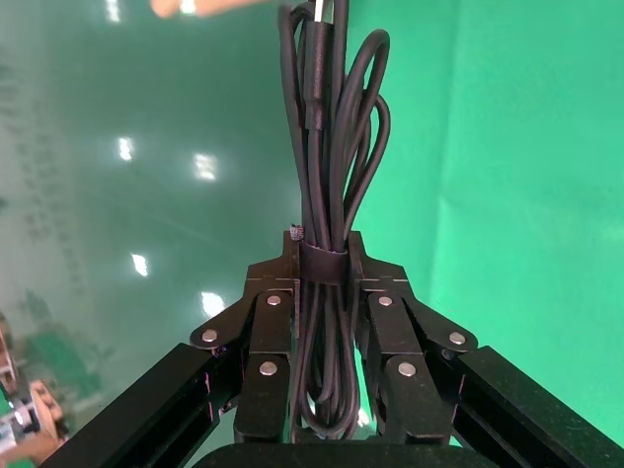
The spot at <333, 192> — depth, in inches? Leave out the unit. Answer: 5.7
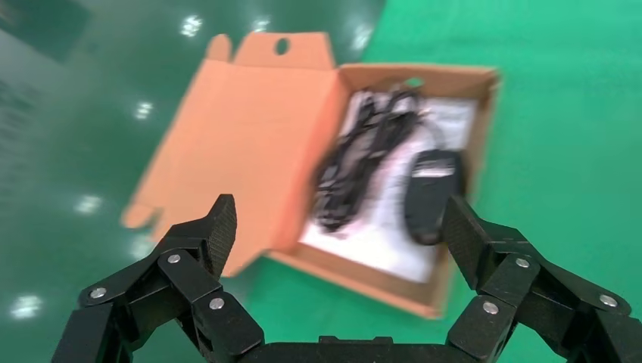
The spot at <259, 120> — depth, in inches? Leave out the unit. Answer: 16.7
